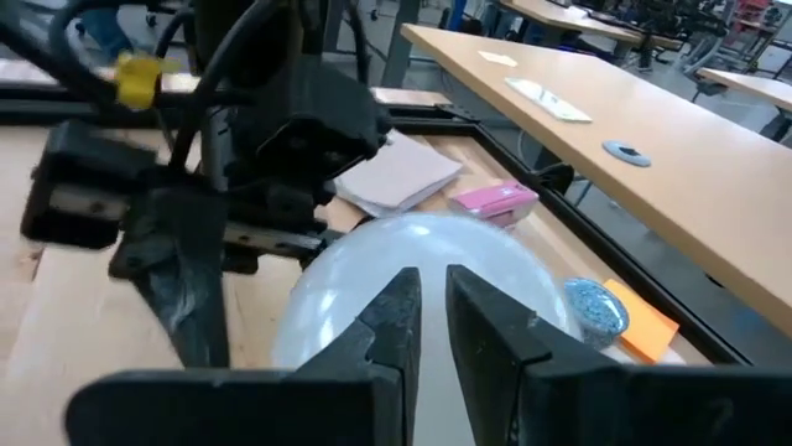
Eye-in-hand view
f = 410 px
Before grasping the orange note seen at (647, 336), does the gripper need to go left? No
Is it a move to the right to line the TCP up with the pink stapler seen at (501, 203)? Yes
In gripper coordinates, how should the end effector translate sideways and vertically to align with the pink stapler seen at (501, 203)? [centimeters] The gripper should go 9.2 centimeters to the right and 5.7 centimeters down.
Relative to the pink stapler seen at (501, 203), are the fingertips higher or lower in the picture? The fingertips are lower in the picture.
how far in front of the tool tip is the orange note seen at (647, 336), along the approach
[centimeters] 21.3 centimeters in the pointing direction.
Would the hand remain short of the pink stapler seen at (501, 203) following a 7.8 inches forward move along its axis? Yes
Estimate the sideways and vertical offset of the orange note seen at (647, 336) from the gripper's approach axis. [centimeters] To line the gripper up with the orange note seen at (647, 336) in its own frame, it should move 22.2 centimeters to the right and 16.6 centimeters down.
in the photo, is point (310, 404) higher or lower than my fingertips In the photo, point (310, 404) appears lower than the fingertips.
